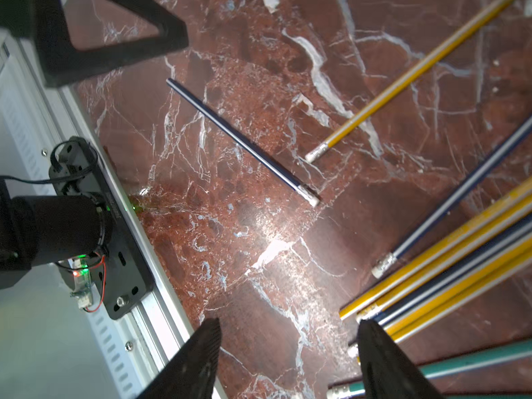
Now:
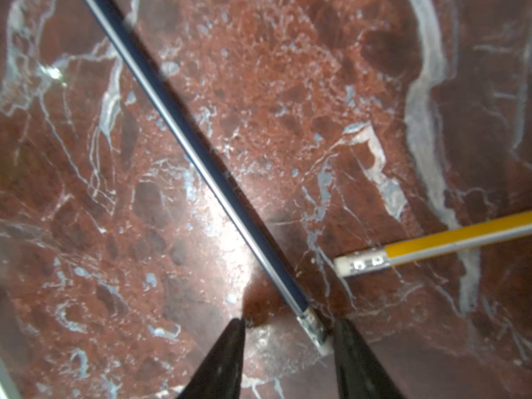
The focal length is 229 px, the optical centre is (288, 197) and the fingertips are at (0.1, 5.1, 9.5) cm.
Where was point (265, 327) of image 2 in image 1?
[287, 209]
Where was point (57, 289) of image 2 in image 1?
[192, 231]
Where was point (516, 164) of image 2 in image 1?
[368, 78]
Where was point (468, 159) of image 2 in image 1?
[346, 86]
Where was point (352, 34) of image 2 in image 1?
[283, 65]
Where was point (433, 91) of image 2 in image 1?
[320, 69]
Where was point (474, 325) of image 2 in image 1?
[387, 160]
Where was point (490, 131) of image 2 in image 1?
[350, 71]
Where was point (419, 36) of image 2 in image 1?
[307, 53]
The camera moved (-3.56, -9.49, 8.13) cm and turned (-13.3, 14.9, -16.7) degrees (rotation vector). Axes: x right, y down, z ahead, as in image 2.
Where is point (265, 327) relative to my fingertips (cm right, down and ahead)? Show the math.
Same point in image 1: (287, 209)
Lens distortion: small
With the camera's turn undone = (287, 209) rotated by (13.3, -14.9, 16.7) degrees = (230, 145)
Disparity in y = 145 − 327 = -182 px
Pixels from centre = 145 − 197 = -52 px
Depth = (focal length × move down − pixels from centre × move ahead) / disparity = (229 × (-9.49) − (-52) × 8.13) / (-182) = (-2173.21 − (-422.76)) / (-182) = -1750.45 / (-182) = 9.6 cm
Right of the camera ≈ -0.9 cm
Down from the camera ≈ 5.1 cm
From the fingertips = (right, down, depth) − fingertips = (-0.9, 5.1, 9.6) − (0.1, 5.1, 9.5) = (-1.0, 0.0, 0.1) cm
Between the fingers? yes
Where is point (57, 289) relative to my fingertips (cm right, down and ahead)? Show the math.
Same point in image 1: (192, 231)
Lens distortion: small
With the camera's turn undone = (192, 231) rotated by (13.3, -14.9, 16.7) degrees = (112, 135)
Disparity in y = 135 − 289 = -154 px
Pixels from centre = 135 − 197 = -62 px
Depth = (focal length × move down − pixels from centre × move ahead) / disparity = (229 × (-9.49) − (-62) × 8.13) / (-154) = (-2173.21 − (-504.06)) / (-154) = -1669.15 / (-154) = 10.8 cm
Right of the camera ≈ -10.9 cm
Down from the camera ≈ 4.1 cm
From the fingertips = (right, down, depth) − fingertips = (-10.9, 4.1, 10.8) − (0.1, 5.1, 9.5) = (-11.0, -1.0, 1.3) cm
Between the fingers? no
